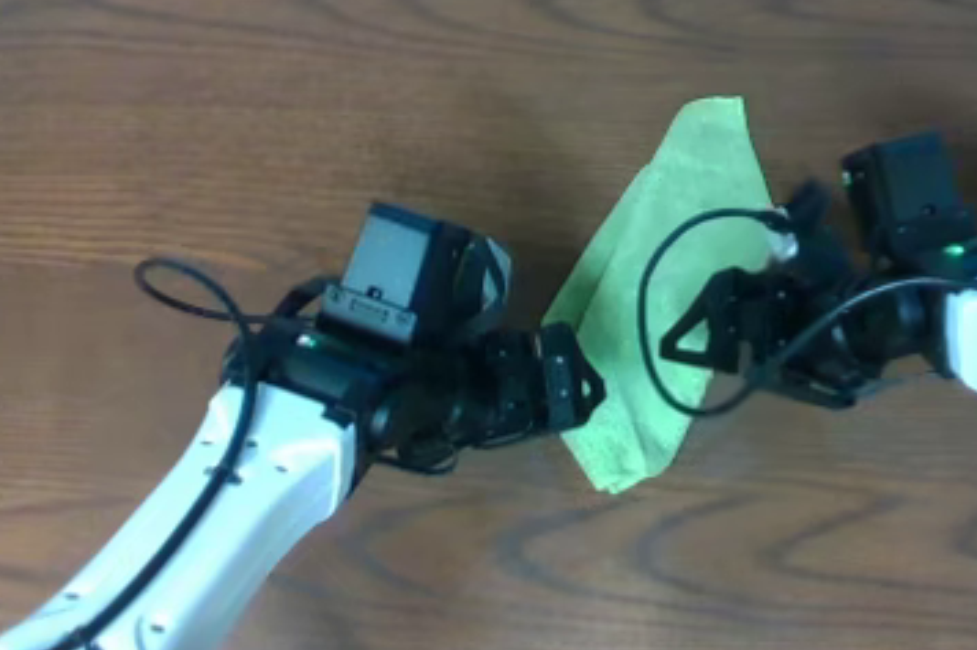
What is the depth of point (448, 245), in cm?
66.1
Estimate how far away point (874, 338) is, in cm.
75.0
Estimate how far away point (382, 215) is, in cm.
63.8
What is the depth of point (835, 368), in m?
0.783
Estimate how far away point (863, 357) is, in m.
0.765
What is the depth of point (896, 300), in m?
0.665
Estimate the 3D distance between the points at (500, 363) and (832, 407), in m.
0.236
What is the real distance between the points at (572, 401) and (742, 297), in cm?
13.3
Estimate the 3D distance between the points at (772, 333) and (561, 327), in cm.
13.0
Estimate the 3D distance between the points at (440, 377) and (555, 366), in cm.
8.0
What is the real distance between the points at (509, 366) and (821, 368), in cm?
19.8
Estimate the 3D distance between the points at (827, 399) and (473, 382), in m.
0.243
